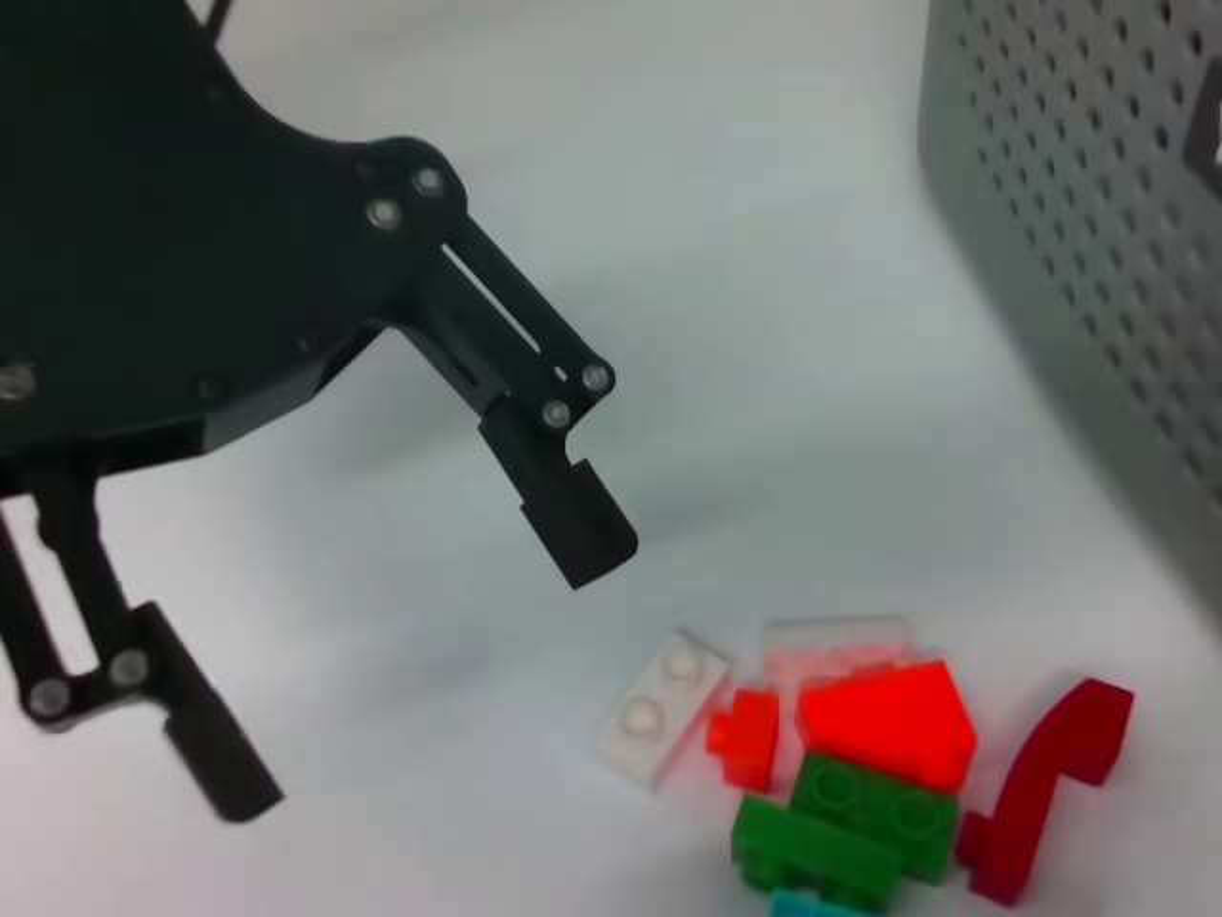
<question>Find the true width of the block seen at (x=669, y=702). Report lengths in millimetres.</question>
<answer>17 millimeters</answer>
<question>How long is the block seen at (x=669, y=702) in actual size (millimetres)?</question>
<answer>33 millimeters</answer>
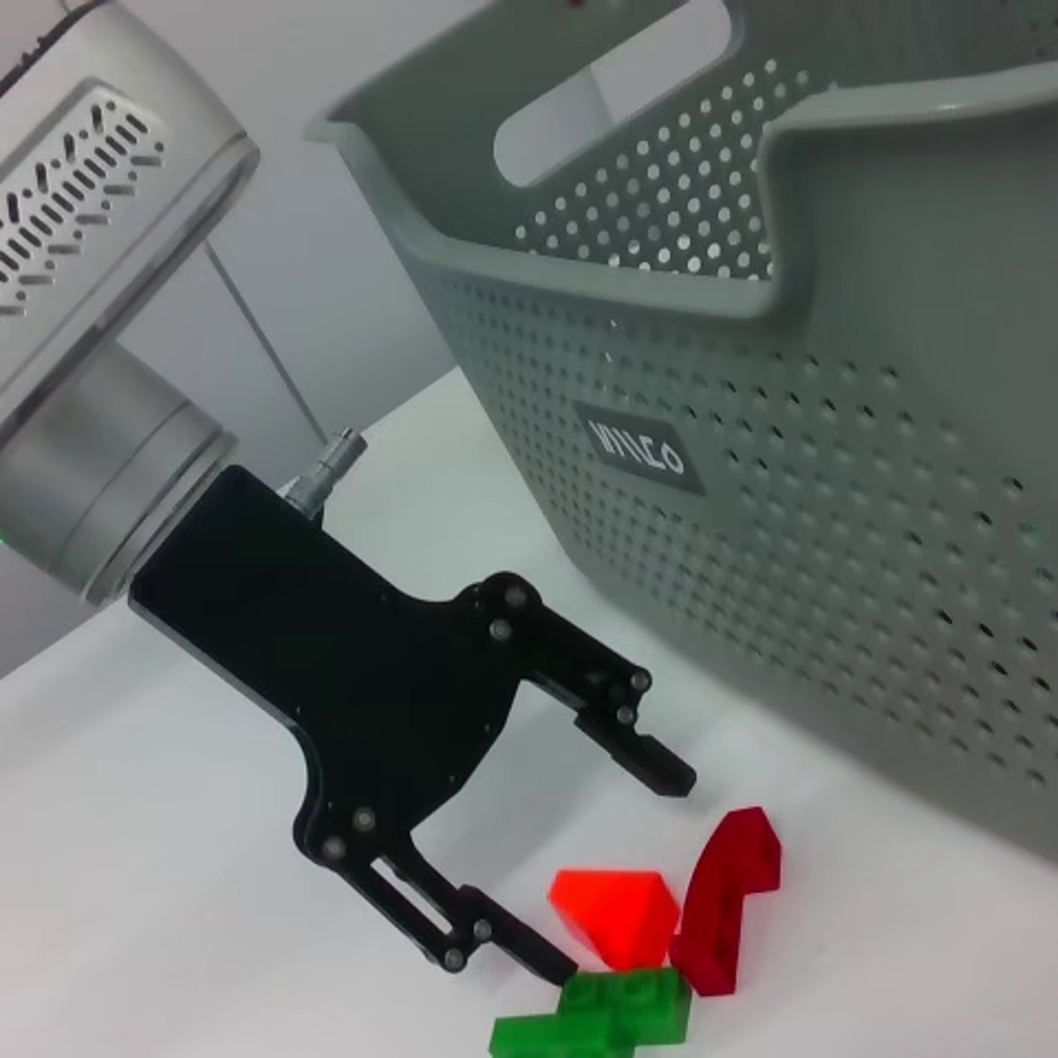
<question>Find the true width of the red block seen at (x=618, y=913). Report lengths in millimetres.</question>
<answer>29 millimeters</answer>
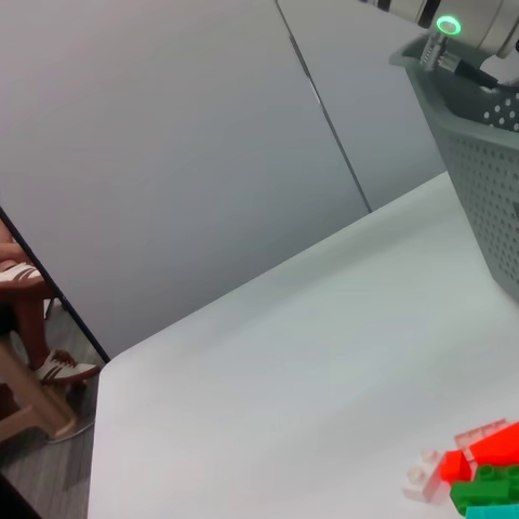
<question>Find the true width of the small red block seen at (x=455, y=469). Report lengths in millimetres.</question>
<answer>16 millimeters</answer>
